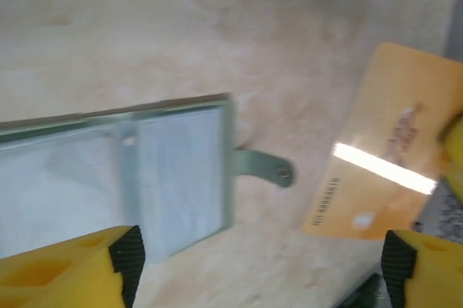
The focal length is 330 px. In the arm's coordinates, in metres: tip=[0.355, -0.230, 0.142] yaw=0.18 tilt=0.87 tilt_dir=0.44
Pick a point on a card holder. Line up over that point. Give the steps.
Card holder: pixel (116, 172)
Going straight down, the gripper lands at: (93, 151)
Error right in the image: about 0.011 m
Error up in the image: about -0.015 m
Image right, in the arm's axes = (cos(yaw), sin(yaw)) = (cos(0.18), sin(0.18)) = (0.984, 0.179)
Image up, in the arm's axes = (-sin(yaw), cos(yaw)) = (-0.179, 0.984)
Move = error right * image right + error up * image up = 0.011 * (0.984, 0.179) + (-0.015) * (-0.179, 0.984) = (0.014, -0.013) m
Goal = tip + move = (0.355, -0.230) + (0.014, -0.013) = (0.369, -0.243) m
Length of the move = sqrt(0.014^2 + (-0.013)^2) = 0.019 m
Lined up before the move (within 0.02 m)? 0.019 < 0.02, so yes
